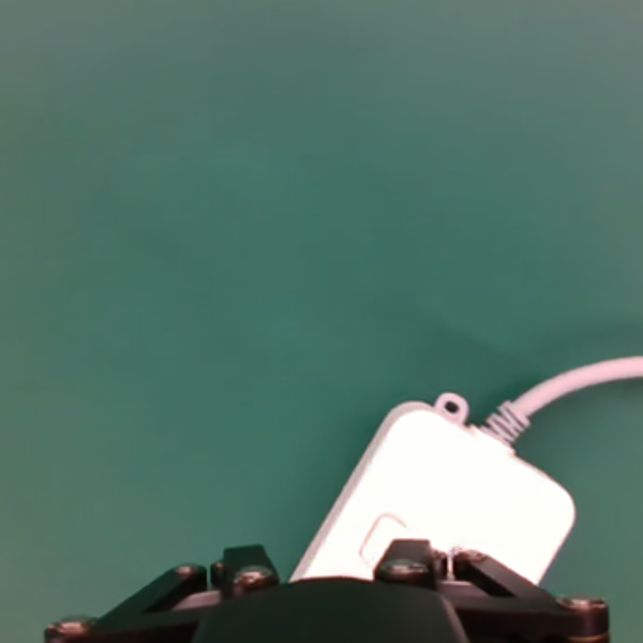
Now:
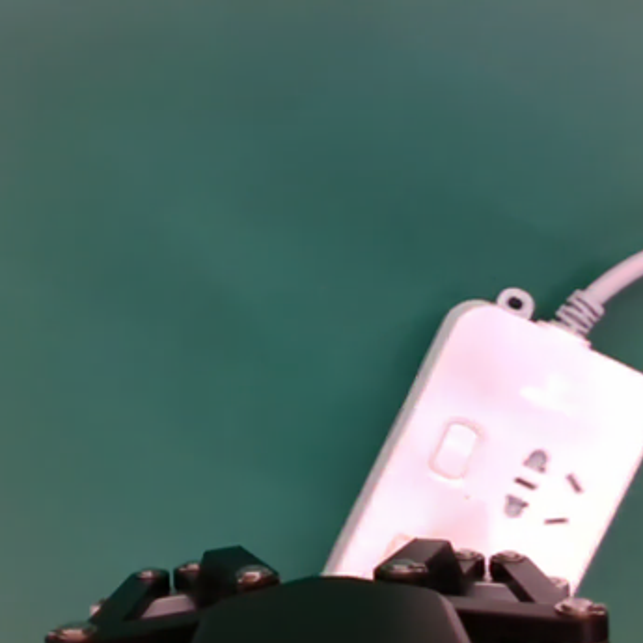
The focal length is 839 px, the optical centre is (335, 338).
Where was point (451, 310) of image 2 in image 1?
[392, 410]
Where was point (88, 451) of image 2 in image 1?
[43, 511]
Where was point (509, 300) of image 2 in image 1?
[446, 404]
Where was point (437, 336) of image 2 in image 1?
[377, 432]
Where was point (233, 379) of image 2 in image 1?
[187, 454]
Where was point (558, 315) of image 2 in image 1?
[488, 423]
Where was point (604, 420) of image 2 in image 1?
[522, 523]
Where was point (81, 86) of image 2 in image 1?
[73, 176]
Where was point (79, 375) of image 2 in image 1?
[42, 439]
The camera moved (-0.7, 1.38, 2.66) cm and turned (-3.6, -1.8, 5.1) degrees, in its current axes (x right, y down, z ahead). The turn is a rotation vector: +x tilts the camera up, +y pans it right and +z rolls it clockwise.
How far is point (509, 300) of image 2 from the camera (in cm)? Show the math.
In image 1: (446, 404)
Lens distortion: small
With the camera's turn undone = (446, 404) rotated by (3.6, 1.8, -5.1) degrees = (476, 340)
Parallax in y = 340 - 300 = 40 px
Pixels from centre = 340 - 338 = 2 px
Depth = (focal length * move down - pixels from centre * move ahead) / parallax = (839 * 1.38 - 2 * 2.66) / 40 = (1157.82 - 5.32) / 40 = 1152.5 / 40 = 28.8 cm
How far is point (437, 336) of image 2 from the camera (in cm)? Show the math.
In image 1: (377, 432)
Lens distortion: small
With the camera's turn undone = (377, 432) rotated by (3.6, 1.8, -5.1) degrees = (409, 374)
Parallax in y = 374 - 336 = 38 px
Pixels from centre = 374 - 338 = 36 px
Depth = (focal length * move down - pixels from centre * move ahead) / parallax = (839 * 1.38 - 36 * 2.66) / 38 = (1157.82 - 95.76) / 38 = 1062.06 / 38 = 27.9 cm
